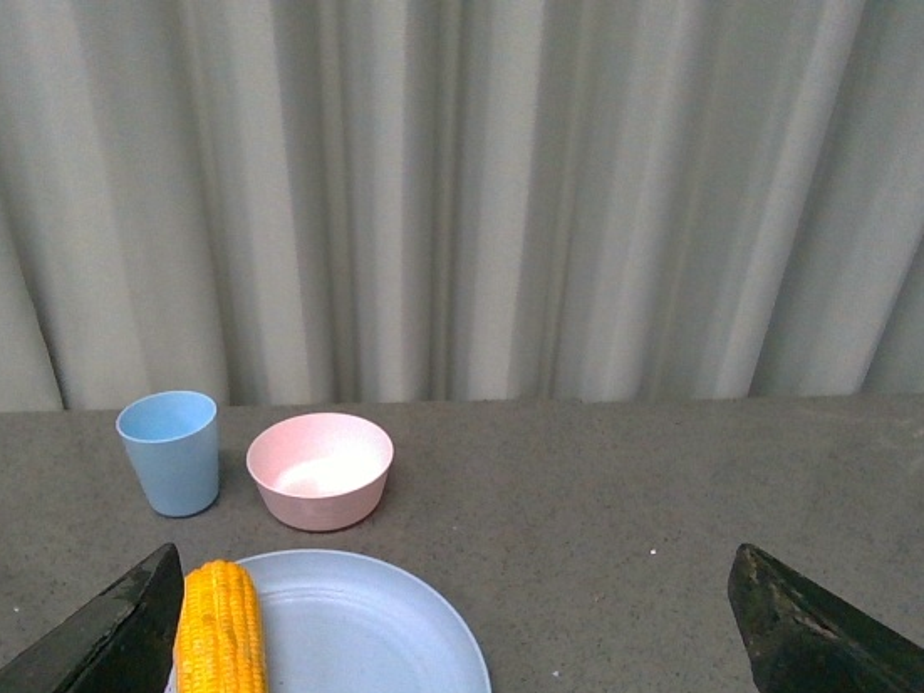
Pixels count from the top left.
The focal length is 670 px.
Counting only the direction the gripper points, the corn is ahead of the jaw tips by 16.0 centimeters.
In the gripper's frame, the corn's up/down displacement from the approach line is 22.9 centimeters down.
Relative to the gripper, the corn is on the left.
